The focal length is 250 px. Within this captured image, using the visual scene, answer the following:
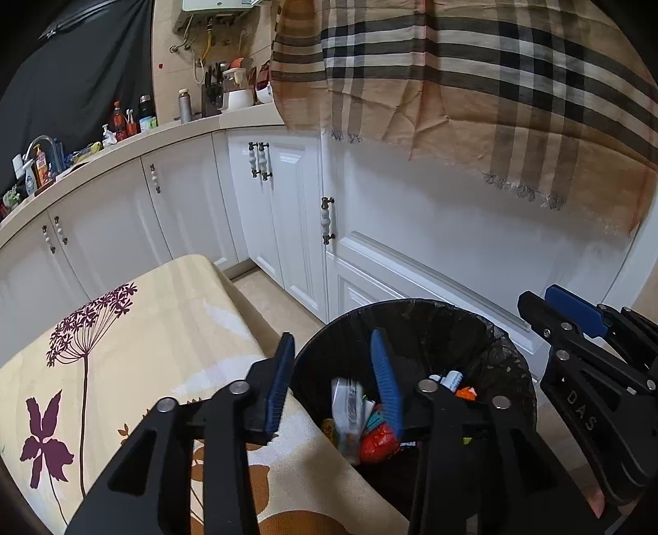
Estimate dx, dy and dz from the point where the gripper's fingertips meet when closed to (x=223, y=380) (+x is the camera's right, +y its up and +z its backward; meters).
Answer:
(-0.076, -0.038, -0.023)

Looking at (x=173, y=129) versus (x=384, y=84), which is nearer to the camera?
(x=384, y=84)

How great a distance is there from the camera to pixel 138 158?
24.60 inches

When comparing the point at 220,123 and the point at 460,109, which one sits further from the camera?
the point at 220,123

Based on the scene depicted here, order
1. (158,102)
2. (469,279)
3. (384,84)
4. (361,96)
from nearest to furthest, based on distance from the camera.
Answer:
(384,84) < (361,96) < (469,279) < (158,102)

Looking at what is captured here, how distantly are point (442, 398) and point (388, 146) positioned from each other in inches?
13.03

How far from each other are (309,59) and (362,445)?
1.996ft

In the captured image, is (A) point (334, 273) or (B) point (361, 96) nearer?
(B) point (361, 96)

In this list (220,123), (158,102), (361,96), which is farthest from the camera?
(158,102)

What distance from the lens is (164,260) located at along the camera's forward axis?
893 mm

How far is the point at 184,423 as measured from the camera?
6.3 cm

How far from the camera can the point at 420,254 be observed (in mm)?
436

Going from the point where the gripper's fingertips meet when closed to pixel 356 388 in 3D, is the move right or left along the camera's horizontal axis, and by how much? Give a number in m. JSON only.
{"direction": "right", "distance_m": 0.031}

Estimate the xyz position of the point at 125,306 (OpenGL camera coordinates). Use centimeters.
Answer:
(-23.1, -3.4, -20.9)

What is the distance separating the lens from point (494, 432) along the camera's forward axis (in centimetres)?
5.3

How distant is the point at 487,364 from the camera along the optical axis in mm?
263

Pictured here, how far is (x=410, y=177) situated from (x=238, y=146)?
2.265 ft

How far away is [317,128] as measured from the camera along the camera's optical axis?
0.425m

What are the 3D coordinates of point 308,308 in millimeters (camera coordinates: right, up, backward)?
(-87, -115, -915)

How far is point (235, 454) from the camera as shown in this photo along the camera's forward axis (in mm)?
49

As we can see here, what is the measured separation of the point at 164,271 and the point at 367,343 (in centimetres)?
27.1

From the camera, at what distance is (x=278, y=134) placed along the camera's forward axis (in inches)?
22.82

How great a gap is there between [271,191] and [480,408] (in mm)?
778

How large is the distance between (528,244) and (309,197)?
0.491 metres

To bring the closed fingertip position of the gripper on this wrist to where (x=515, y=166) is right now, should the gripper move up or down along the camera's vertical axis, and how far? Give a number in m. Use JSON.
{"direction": "up", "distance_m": 0.158}

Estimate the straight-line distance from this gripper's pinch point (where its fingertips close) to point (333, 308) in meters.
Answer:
0.644

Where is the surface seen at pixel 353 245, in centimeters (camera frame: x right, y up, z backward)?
(4.8, 6.9, -56.7)
